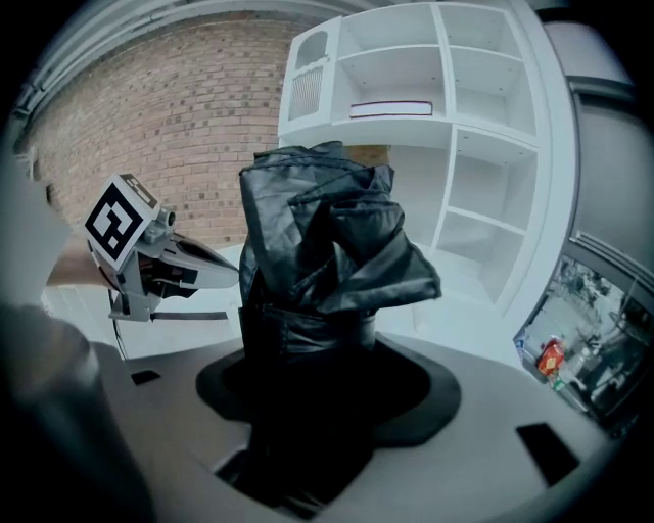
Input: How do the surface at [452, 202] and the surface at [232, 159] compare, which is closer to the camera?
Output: The surface at [452, 202].
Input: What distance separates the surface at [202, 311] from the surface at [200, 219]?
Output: About 0.721 m.
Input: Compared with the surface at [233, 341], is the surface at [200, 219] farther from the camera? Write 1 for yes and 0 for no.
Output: 1
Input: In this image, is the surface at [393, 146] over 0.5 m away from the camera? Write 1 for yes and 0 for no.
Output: 1
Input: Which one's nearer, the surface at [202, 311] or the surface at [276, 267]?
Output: The surface at [276, 267].
